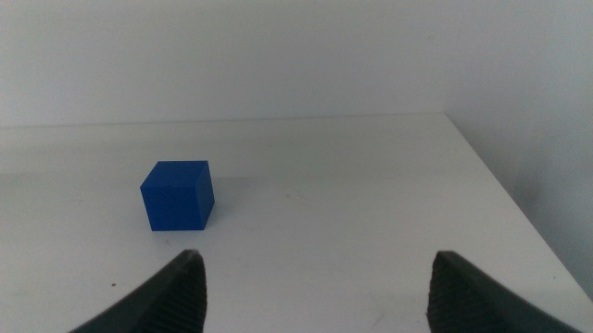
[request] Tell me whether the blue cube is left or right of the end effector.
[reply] I'd say left.
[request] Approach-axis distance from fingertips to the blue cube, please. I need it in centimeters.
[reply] I'd say 25.6 cm.
